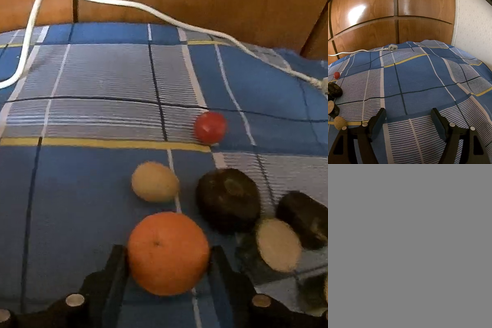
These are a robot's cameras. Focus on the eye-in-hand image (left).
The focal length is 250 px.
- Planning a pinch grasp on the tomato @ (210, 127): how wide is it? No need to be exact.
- It's about 3 cm across.
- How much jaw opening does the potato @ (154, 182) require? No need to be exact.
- It's about 3 cm across.
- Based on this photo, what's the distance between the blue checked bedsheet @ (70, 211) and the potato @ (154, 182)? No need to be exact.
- Somewhere around 5 cm.
